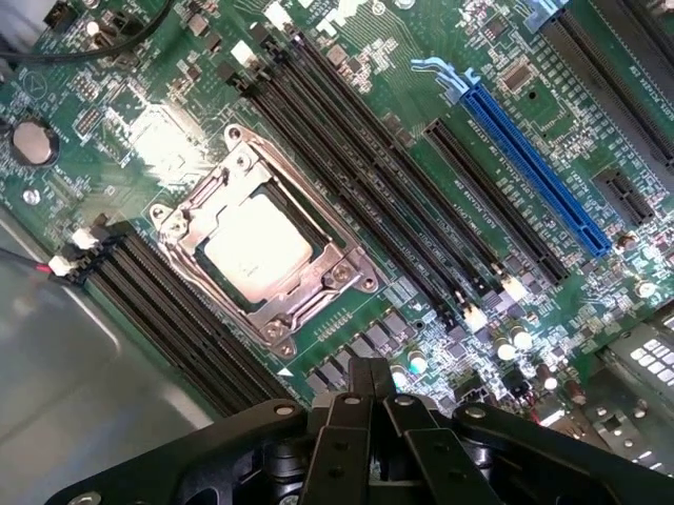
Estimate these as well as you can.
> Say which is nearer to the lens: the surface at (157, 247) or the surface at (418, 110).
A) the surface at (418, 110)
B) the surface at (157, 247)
A
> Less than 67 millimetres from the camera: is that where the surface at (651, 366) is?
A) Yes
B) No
B
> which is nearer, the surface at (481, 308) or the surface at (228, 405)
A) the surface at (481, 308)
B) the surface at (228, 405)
A
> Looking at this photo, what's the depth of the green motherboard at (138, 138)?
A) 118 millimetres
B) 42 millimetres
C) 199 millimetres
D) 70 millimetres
C
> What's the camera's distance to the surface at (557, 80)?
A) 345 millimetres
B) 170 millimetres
B
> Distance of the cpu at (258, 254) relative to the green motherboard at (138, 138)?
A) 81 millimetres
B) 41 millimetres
A
